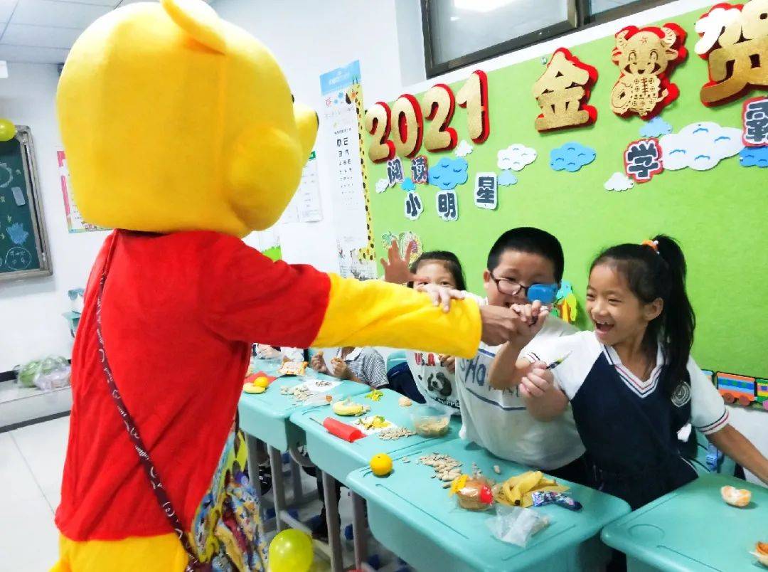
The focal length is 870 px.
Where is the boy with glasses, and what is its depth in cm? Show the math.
Position in the image: (505, 409)
Edge pixels: (518, 229), (520, 462)
Apparent size = √((520 - 518)² + (462 - 229)²) = 233 px
Real size ≈ 52.2 cm
Distance = focal length × real size / apparent size = 870 × 52.2 / 233 = 194.9 cm
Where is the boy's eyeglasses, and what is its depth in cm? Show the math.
Position in the image: (528, 291)
Edge pixels: (491, 279), (557, 295)
Apparent size = √((557 - 491)² + (295 - 279)²) = 68 px
Real size ≈ 14.6 cm
Distance = focal length × real size / apparent size = 870 × 14.6 / 68 = 186.8 cm
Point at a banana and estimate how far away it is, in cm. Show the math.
Position in the image: (525, 488)
Edge pixels: (495, 494), (567, 486)
Apparent size = √((567 - 495)² + (494 - 486)²) = 72 px
Real size ≈ 14.8 cm
Distance = focal length × real size / apparent size = 870 × 14.8 / 72 = 178.8 cm
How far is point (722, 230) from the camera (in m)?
2.019
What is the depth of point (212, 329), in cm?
142.4
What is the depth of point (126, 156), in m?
1.392
